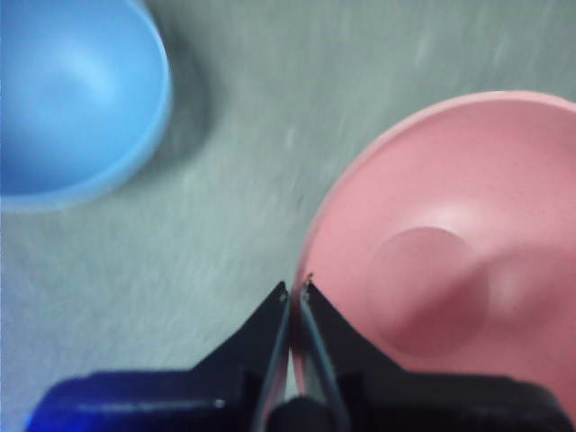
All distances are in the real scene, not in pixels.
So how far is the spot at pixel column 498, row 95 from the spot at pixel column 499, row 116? 1.5 cm.
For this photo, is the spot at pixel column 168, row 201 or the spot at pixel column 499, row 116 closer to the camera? The spot at pixel column 499, row 116.
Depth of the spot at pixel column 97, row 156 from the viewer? 26.8 cm.
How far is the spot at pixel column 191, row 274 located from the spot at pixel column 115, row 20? 17.6 cm.
